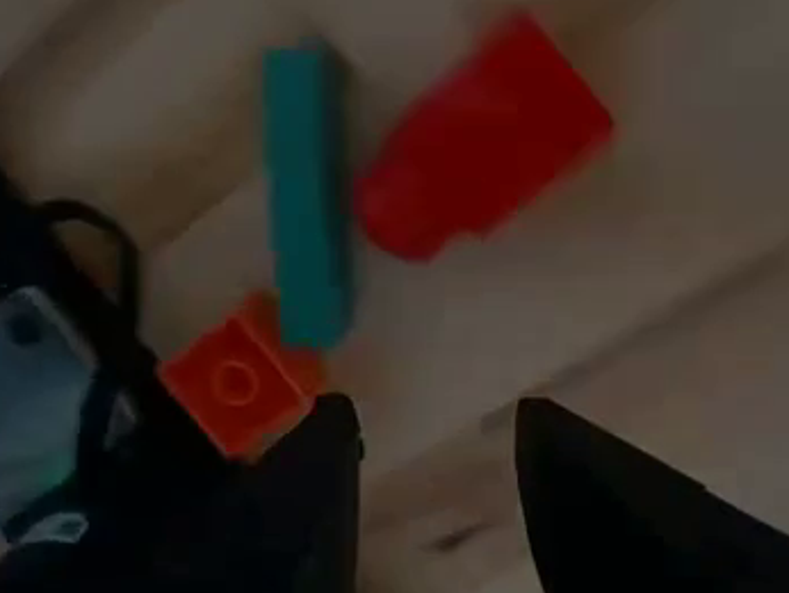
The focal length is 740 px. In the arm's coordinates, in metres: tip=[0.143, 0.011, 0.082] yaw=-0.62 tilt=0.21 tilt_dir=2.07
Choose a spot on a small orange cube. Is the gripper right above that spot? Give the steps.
Small orange cube: pixel (233, 382)
Where the gripper would land: (481, 287)
Error right in the picture: about -0.065 m
Error up in the picture: about -0.026 m
Picture right, in the arm's axes = (cos(yaw), sin(yaw)) = (cos(-0.62), sin(-0.62)) = (0.814, -0.581)
Picture up, in the arm's axes = (-sin(yaw), cos(yaw)) = (0.581, 0.814)
Move = error right * picture right + error up * picture up = -0.065 * (0.814, -0.581) + (-0.026) * (0.581, 0.814) = (-0.068, 0.017) m
Target = tip + move = (0.143, 0.011) + (-0.068, 0.017) = (0.075, 0.028) m
Distance to move = sqrt((-0.068)^2 + 0.017^2) = 0.070 m
Lined up (within 0.02 m)? 0.070 >= 0.02, so no
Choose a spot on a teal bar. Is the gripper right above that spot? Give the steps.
Teal bar: pixel (306, 195)
Where the gripper would land: (481, 287)
Error right in the picture: about -0.041 m
Error up in the picture: about 0.027 m
Picture right, in the arm's axes = (cos(yaw), sin(yaw)) = (cos(-0.62), sin(-0.62)) = (0.814, -0.581)
Picture up, in the arm's axes = (-sin(yaw), cos(yaw)) = (0.581, 0.814)
Move = error right * picture right + error up * picture up = -0.041 * (0.814, -0.581) + 0.027 * (0.581, 0.814) = (-0.018, 0.046) m
Target = tip + move = (0.143, 0.011) + (-0.018, 0.046) = (0.125, 0.057) m
Distance to move = sqrt((-0.018)^2 + 0.046^2) = 0.049 m
Lined up (within 0.02 m)? 0.049 >= 0.02, so no
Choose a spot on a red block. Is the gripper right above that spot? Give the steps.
Red block: pixel (484, 133)
Where the gripper would land: (481, 287)
Error right in the picture: about 0.001 m
Error up in the picture: about 0.041 m
Picture right, in the arm's axes = (cos(yaw), sin(yaw)) = (cos(-0.62), sin(-0.62)) = (0.814, -0.581)
Picture up, in the arm's axes = (-sin(yaw), cos(yaw)) = (0.581, 0.814)
Move = error right * picture right + error up * picture up = 0.001 * (0.814, -0.581) + 0.041 * (0.581, 0.814) = (0.025, 0.033) m
Target = tip + move = (0.143, 0.011) + (0.025, 0.033) = (0.168, 0.044) m
Distance to move = sqrt(0.025^2 + 0.033^2) = 0.041 m
Lined up (within 0.02 m)? 0.041 >= 0.02, so no
